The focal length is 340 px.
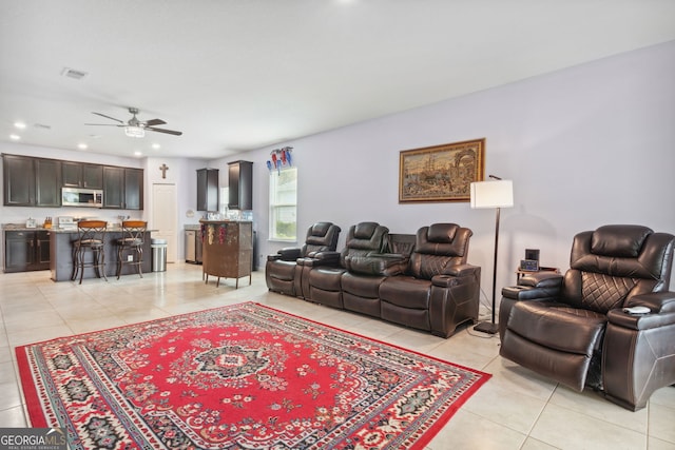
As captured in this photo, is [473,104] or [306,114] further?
[306,114]

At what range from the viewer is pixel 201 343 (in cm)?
303

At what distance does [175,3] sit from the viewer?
2406 mm

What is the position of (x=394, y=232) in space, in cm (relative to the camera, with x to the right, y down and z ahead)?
(83, 11, 484)

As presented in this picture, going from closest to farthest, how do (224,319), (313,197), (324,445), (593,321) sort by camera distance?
(324,445)
(593,321)
(224,319)
(313,197)

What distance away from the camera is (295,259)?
5.29 m

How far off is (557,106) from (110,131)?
268 inches

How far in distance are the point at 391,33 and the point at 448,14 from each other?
467 mm

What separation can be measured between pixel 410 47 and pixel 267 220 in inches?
192

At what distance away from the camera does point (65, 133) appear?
6.07m

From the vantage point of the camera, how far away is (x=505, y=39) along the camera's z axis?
2.87 metres

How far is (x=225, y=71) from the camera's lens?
11.5 feet

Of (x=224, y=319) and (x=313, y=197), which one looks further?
(x=313, y=197)

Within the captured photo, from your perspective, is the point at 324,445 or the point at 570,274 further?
the point at 570,274

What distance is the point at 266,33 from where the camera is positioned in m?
2.80

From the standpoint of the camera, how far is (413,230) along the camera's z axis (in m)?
4.62

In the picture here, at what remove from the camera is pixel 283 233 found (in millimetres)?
6855

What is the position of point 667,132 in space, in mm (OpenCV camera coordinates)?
(2853, -804, 2900)

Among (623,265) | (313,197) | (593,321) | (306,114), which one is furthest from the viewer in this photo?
(313,197)

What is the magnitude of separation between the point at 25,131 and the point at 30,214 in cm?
224

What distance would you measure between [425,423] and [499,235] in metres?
2.63

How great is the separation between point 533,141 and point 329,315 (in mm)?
2992

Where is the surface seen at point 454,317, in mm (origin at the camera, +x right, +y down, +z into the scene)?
(1143, 910, 3285)
